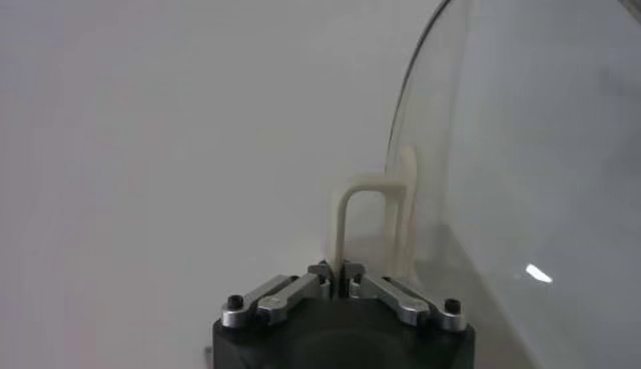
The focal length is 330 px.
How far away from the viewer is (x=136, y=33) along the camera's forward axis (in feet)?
1.48

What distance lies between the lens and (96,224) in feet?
1.85

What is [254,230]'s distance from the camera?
0.58 meters

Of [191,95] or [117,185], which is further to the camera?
[117,185]

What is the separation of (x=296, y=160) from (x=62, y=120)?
1.189ft

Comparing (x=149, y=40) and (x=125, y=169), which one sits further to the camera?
(x=125, y=169)

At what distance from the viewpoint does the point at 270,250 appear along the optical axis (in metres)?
0.60

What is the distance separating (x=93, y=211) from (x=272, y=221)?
30.5 cm

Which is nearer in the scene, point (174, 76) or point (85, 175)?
point (174, 76)

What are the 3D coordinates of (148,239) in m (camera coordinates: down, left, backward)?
(0.093, 0.304, -0.574)

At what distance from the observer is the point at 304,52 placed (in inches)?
18.38

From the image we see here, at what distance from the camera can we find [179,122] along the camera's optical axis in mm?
509

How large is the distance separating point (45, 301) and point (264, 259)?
1.381 ft

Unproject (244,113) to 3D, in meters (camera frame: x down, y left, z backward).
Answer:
(-0.111, 0.118, -0.505)

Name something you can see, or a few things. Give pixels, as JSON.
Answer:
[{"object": "handle", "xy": [373, 222]}]

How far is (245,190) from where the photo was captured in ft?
1.82

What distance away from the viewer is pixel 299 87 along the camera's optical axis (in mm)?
489

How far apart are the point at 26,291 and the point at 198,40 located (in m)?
0.56
